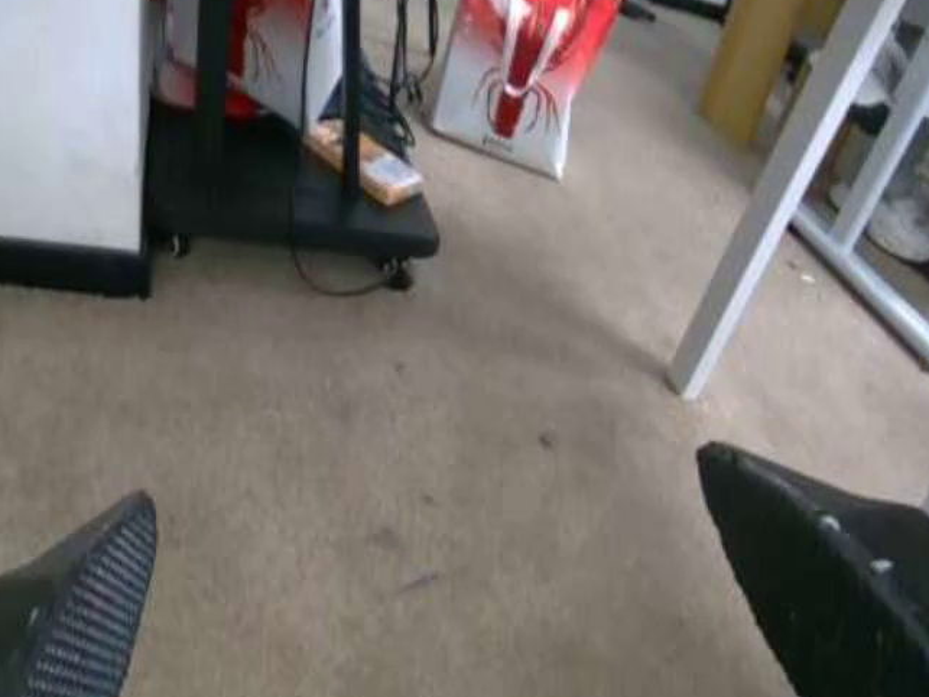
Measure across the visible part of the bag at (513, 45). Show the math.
Physical span ≈ 27.0 cm
Edges: (452, 24), (587, 71)
Span in pixels = √((587 − 452)² + (71 − 24)²) = 143 px
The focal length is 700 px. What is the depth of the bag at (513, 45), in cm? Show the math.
Depth = focal length × physical span / span in pixels = 700 × 27.0 / 143 = 132.2 cm
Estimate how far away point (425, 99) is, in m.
1.55
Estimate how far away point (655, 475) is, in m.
0.92
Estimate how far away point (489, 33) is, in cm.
134.7
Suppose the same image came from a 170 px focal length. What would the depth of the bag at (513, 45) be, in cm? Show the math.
Depth = focal length × physical span / span in pixels = 170 × 27.0 / 143 = 32.1 cm
